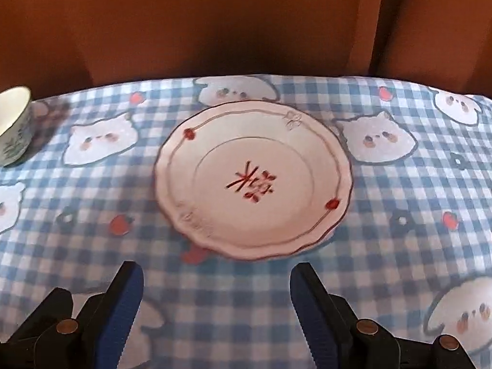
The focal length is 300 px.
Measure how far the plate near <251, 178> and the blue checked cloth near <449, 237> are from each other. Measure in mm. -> 217mm
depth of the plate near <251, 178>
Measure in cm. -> 28.2cm
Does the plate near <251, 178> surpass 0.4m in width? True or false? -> False
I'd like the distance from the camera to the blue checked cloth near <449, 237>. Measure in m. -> 0.230m
